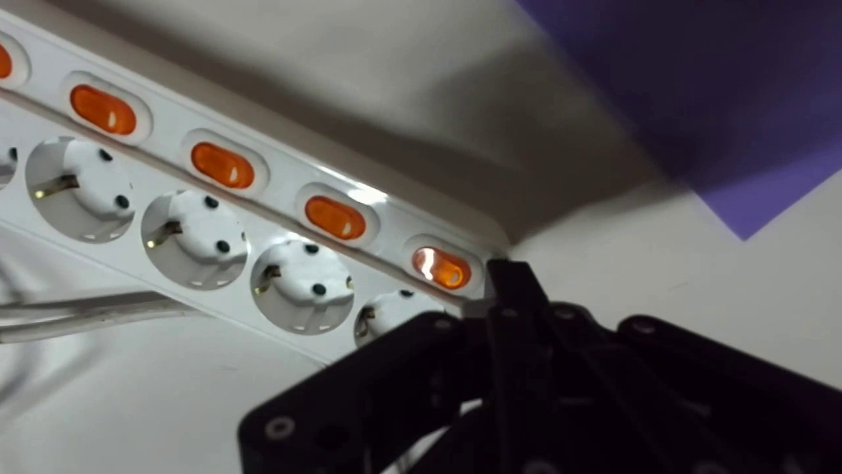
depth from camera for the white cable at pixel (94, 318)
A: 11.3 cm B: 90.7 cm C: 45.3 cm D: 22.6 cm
D
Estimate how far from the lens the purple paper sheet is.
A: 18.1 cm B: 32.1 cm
A
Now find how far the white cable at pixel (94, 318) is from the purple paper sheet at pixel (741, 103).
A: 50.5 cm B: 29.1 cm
B
